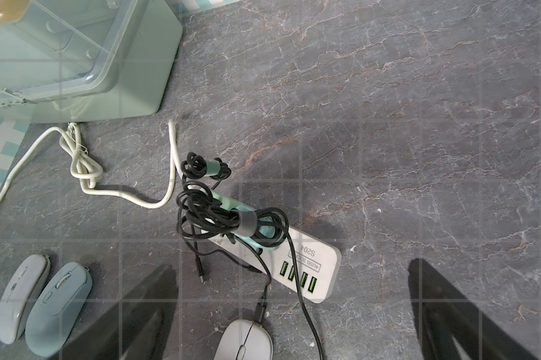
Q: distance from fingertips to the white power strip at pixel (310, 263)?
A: 0.16 m.
